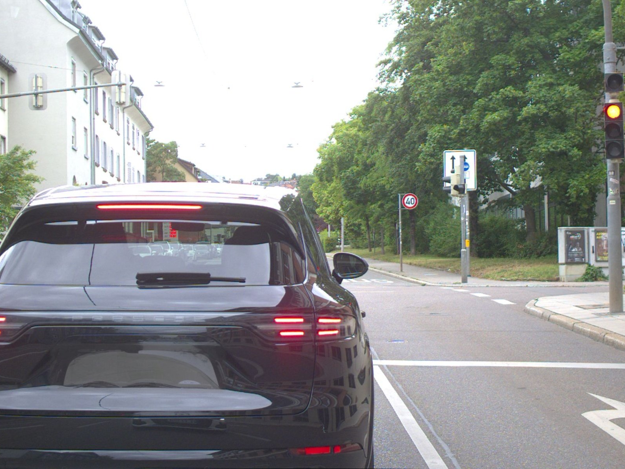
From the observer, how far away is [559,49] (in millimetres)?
42337

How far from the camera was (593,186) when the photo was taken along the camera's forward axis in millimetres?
40040

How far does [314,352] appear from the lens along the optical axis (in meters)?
5.43

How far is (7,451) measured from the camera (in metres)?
5.41

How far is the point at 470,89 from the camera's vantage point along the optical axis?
144ft

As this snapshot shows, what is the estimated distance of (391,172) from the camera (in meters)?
62.1

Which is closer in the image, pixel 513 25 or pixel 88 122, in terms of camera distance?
pixel 513 25

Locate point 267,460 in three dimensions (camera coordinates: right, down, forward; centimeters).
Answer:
(-18, 89, 529)

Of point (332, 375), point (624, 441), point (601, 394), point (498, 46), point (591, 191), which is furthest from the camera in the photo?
point (498, 46)

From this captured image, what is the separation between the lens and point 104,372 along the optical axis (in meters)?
5.32

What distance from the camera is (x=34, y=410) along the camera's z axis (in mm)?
5365

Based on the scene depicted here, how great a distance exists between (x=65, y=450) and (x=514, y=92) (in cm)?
3631

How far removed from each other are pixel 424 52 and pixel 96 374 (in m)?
46.5

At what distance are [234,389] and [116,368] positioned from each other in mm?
477

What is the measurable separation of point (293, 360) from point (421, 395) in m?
6.27

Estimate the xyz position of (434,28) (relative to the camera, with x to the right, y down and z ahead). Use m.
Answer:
(4.85, -8.17, 53.46)

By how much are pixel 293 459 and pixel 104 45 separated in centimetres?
6952

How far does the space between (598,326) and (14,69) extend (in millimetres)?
53068

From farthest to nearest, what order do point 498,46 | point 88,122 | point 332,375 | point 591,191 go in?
1. point 88,122
2. point 498,46
3. point 591,191
4. point 332,375

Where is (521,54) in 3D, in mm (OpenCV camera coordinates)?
(6631, -5660, 42456)

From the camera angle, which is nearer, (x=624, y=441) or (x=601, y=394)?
(x=624, y=441)

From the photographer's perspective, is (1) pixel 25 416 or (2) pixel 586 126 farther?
(2) pixel 586 126

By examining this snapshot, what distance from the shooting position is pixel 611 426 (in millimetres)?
10041
